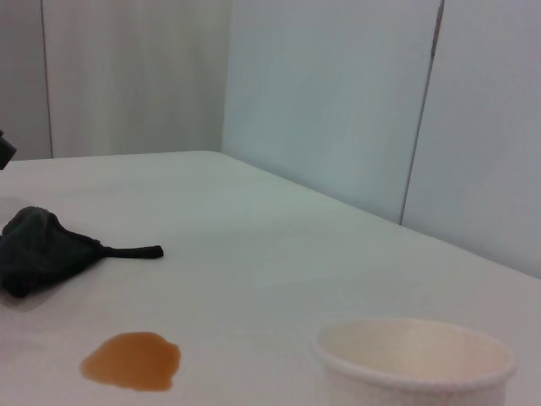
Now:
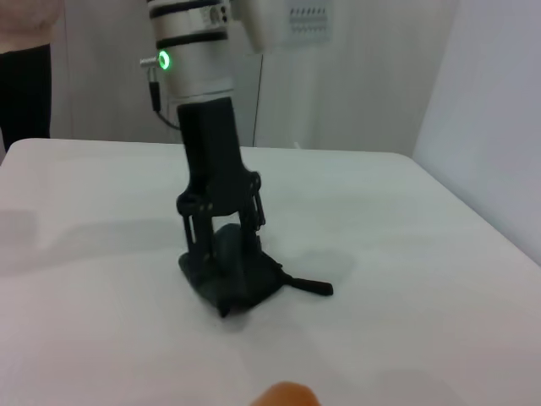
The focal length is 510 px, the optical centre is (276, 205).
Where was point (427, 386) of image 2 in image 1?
[278, 306]
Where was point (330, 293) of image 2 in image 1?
[161, 256]
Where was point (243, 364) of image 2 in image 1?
[63, 332]
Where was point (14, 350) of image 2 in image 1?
out of view
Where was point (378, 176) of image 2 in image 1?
[192, 167]
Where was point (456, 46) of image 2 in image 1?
[237, 36]
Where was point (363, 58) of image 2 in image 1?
[156, 82]
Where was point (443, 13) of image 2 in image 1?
[221, 23]
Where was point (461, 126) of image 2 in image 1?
[260, 107]
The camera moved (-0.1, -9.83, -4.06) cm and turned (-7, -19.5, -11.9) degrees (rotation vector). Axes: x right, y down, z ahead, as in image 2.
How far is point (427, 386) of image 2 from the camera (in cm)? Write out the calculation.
In image 1: (278, 306)
Lens distortion: small
Without the rotation = (278, 306) rotated by (7, 19.5, 11.9) degrees = (440, 263)
Parallax in y = 263 - 386 = -123 px
Pixels from centre = 263 - 205 = 58 px
Depth = (focal length * move down - pixels from centre * move ahead) / parallax = (510 * (-9.83) - 58 * (-4.06)) / (-123) = (-5013.3 - (-235.48)) / (-123) = -4777.82 / (-123) = 38.8 cm
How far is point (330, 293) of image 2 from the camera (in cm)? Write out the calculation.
In image 1: (161, 256)
Lens distortion: small
Without the rotation = (161, 256) rotated by (7, 19.5, 11.9) degrees = (334, 187)
Parallax in y = 187 - 293 = -106 px
Pixels from centre = 187 - 205 = -18 px
Depth = (focal length * move down - pixels from centre * move ahead) / parallax = (510 * (-9.83) - (-18) * (-4.06)) / (-106) = (-5013.3 - 73.08) / (-106) = -5086.38 / (-106) = 48.0 cm
